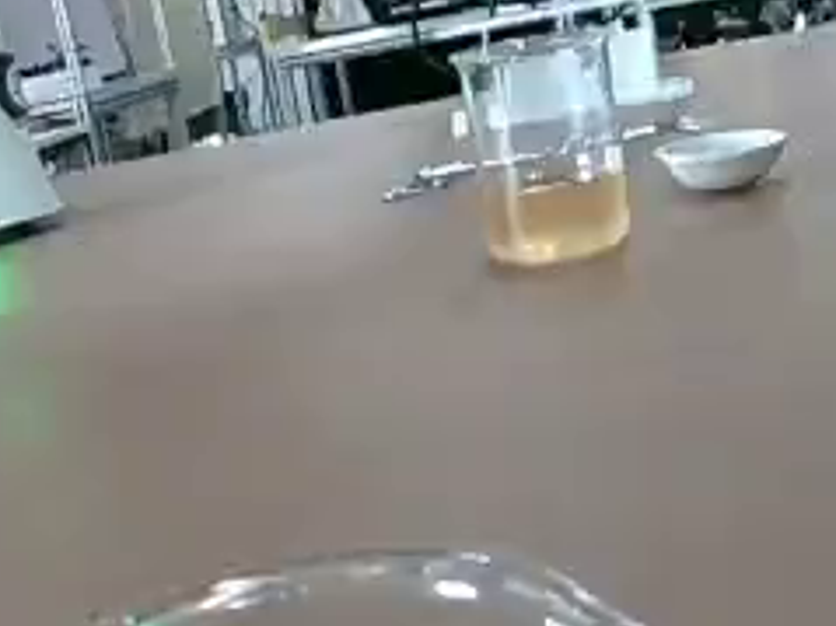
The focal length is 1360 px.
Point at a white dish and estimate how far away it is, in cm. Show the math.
Pixel: (711, 159)
Edge pixels: (662, 160), (774, 160)
Size in the image = 774 - 662 = 112 px
Physical size ~ 5.8 cm
Depth = focal length * physical size / size in the image = 1360 * 5.8 / 112 = 70.4 cm
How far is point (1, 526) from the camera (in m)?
0.420
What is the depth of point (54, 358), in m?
0.646
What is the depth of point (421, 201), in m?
0.912
